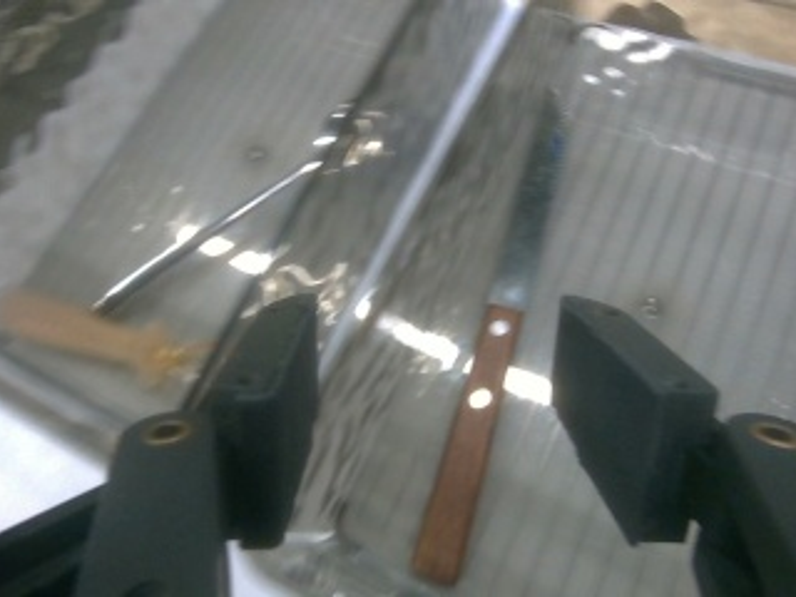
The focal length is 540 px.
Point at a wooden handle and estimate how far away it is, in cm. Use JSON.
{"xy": [441, 548], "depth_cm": 18.2}
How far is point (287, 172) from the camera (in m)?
0.25
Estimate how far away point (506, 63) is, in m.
0.17
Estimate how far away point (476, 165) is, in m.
0.18
